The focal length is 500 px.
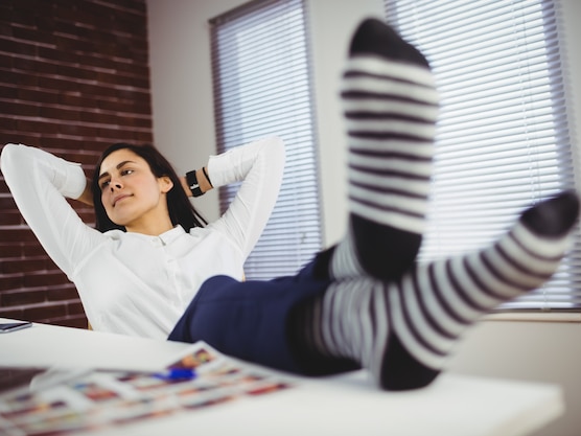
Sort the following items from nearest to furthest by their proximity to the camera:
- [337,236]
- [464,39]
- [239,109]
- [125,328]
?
[125,328] < [464,39] < [337,236] < [239,109]

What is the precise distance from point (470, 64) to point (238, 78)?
1.51m

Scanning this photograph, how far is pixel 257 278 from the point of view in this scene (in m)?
3.05

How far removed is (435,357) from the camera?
0.57m

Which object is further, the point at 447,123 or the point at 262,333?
the point at 447,123

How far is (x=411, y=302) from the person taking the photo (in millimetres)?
564

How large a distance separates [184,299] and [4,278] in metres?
1.85

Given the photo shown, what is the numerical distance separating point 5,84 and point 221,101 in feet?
4.23

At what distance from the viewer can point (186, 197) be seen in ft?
6.54

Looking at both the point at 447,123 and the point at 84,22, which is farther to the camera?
the point at 84,22

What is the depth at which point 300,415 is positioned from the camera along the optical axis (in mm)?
529

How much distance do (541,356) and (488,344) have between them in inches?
8.6

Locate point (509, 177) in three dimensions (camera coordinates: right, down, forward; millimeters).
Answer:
(905, -169, 2094)

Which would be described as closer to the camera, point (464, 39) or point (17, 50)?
point (464, 39)

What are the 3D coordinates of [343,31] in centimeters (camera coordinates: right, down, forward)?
(28, -98, 265)

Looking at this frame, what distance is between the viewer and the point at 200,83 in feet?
11.3

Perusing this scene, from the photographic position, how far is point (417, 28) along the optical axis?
240 cm

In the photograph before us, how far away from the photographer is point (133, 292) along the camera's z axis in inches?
61.0

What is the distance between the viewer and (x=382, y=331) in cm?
57

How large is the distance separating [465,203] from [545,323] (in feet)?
1.90

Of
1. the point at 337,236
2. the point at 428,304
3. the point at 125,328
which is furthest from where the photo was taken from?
the point at 337,236

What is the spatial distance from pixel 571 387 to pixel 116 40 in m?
3.44

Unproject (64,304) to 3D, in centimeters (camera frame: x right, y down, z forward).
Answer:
(-143, 55, 318)
